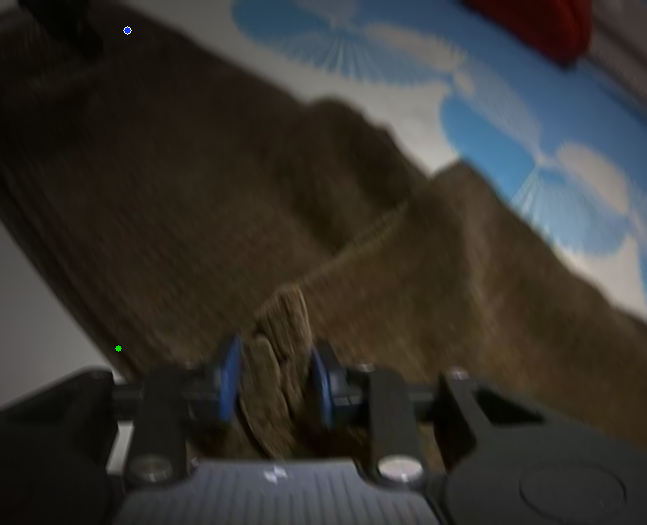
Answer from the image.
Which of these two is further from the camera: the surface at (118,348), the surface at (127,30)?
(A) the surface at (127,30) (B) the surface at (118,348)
A
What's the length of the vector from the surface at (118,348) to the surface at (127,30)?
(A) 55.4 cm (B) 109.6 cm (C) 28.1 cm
C
